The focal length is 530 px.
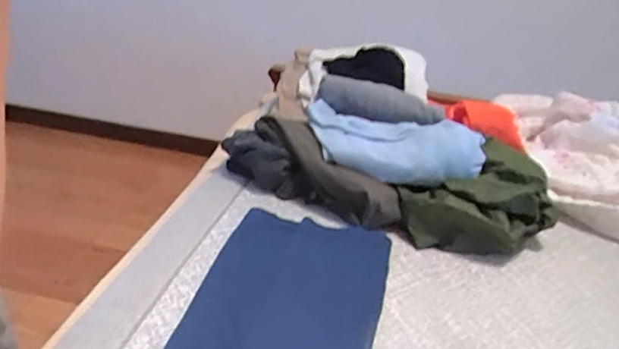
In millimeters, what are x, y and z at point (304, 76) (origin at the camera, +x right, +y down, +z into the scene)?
(-10, -199, 1066)

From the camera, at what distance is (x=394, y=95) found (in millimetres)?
886

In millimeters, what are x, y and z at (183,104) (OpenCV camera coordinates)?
(-418, -234, 1750)

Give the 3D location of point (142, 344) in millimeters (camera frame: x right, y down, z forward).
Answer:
(-158, 161, 498)

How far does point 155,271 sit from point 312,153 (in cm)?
28.8

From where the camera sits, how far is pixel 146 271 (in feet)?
1.969

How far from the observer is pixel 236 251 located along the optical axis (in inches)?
25.56

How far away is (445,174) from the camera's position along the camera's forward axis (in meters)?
0.752

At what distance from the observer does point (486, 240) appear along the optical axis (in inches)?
26.74

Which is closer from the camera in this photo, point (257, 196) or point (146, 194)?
point (257, 196)

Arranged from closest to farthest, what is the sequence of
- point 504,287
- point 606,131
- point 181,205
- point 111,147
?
point 504,287 → point 181,205 → point 606,131 → point 111,147

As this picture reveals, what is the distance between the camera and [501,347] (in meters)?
0.545

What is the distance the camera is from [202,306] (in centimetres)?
55.5

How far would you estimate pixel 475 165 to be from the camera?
77.7 cm

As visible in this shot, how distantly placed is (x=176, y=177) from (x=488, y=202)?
1436 mm

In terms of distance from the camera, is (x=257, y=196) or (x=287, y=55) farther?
(x=287, y=55)

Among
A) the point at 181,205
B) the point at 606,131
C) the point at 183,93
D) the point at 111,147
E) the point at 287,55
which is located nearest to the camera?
the point at 181,205

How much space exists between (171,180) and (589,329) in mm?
1578

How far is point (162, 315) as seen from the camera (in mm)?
537

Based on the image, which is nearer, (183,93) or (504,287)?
(504,287)

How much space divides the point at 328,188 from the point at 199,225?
18.8 centimetres

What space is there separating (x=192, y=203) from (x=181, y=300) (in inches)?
9.15

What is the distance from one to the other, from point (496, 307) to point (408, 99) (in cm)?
40.2
